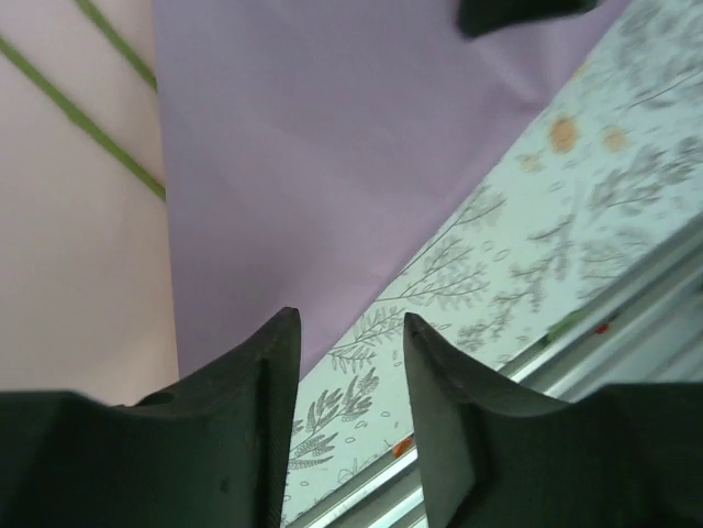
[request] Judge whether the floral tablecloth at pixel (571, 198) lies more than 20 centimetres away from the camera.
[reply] yes
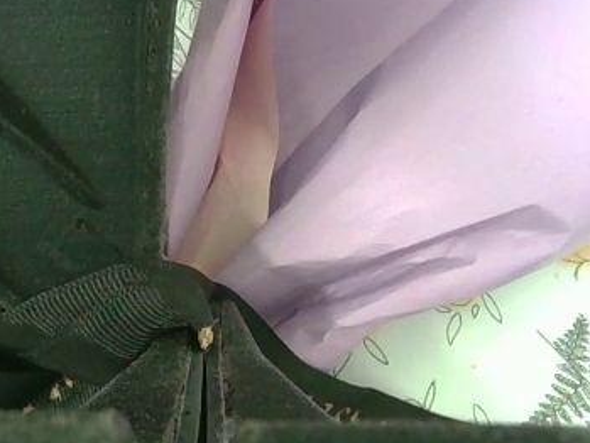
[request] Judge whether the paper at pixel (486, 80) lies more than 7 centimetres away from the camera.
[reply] yes
